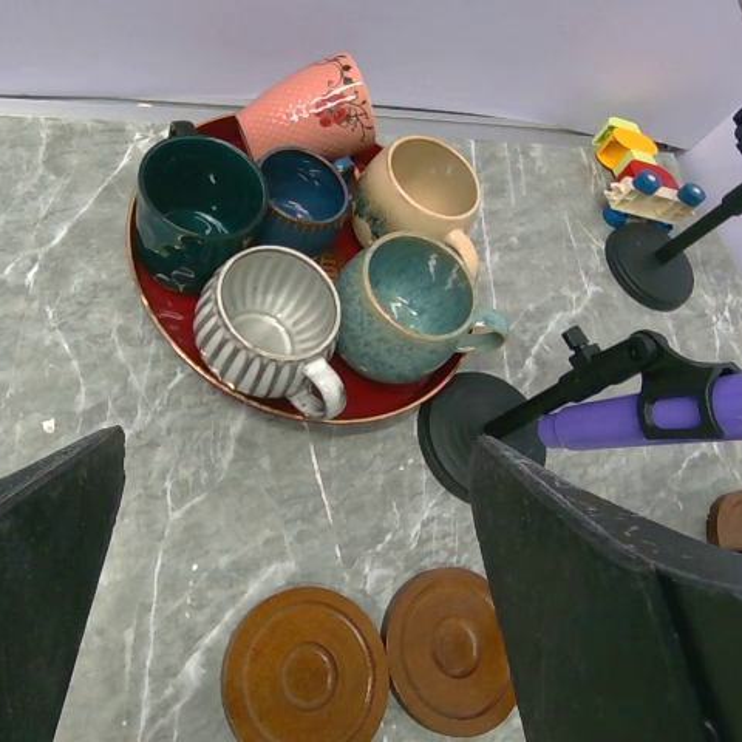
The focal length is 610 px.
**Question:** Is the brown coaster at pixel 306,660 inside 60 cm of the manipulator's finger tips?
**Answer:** Yes

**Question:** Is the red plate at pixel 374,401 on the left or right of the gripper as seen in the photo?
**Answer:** Right

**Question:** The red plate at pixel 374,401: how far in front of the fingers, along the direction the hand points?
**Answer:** About 20.6 cm

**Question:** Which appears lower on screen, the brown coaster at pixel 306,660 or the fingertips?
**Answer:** The brown coaster at pixel 306,660

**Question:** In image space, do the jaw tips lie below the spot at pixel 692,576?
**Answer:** No

